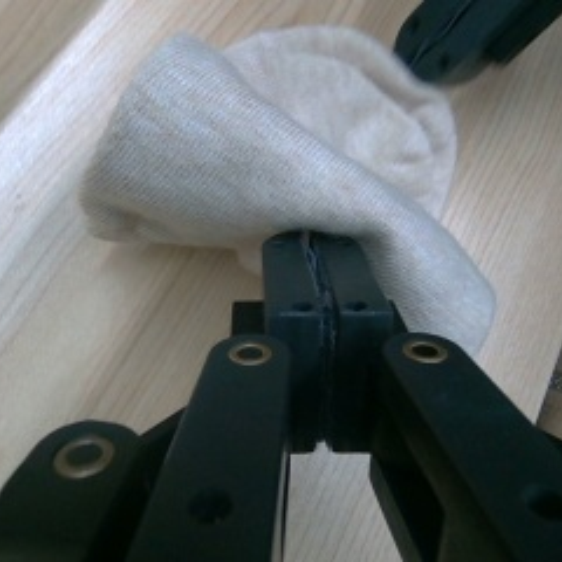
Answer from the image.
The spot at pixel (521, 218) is 0 mm above the work surface.
